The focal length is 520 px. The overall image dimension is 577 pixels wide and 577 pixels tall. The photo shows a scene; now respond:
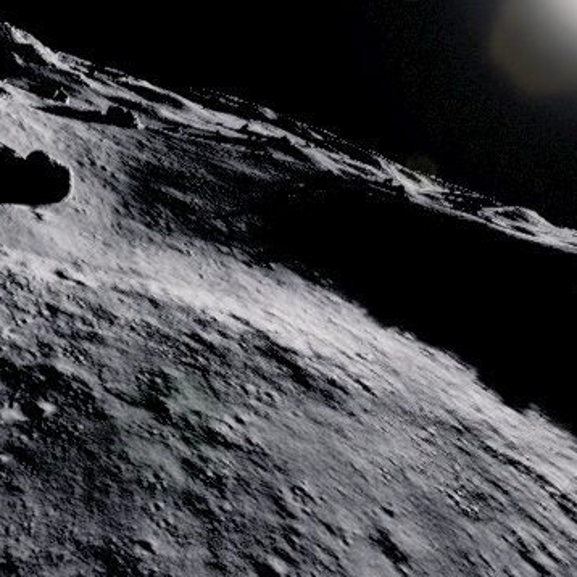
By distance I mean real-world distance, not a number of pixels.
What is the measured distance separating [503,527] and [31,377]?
50.6 feet

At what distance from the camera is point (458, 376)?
28.4 m

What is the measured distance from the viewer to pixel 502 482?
19.1 metres

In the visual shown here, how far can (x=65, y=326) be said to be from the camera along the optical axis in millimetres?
20878

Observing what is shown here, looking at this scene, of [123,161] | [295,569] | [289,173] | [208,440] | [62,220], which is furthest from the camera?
[289,173]

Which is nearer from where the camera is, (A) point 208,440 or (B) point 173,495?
(B) point 173,495

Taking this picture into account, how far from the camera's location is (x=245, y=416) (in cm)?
1828

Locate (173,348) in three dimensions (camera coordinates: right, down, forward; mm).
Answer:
(-4289, 2224, 21363)

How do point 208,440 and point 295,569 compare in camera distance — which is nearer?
point 295,569

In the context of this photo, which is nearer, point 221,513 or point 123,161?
point 221,513

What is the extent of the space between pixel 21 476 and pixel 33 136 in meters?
34.4

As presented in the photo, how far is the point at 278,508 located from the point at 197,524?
2.24 meters

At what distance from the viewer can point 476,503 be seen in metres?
17.5

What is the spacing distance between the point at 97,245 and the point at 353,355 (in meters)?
15.8

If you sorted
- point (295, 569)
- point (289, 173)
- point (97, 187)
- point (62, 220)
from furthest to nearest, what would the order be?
point (289, 173), point (97, 187), point (62, 220), point (295, 569)

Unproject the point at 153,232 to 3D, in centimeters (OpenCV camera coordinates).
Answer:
(-877, -391, 3622)

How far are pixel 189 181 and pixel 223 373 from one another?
3102 centimetres

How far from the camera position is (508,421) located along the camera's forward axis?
2460cm

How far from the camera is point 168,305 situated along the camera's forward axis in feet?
83.6

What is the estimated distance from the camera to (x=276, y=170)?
61596mm

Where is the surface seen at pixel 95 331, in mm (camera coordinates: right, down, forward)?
(-7063, 1470, 21132)

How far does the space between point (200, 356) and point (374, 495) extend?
863cm

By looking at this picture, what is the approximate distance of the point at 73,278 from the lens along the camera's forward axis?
25.6m
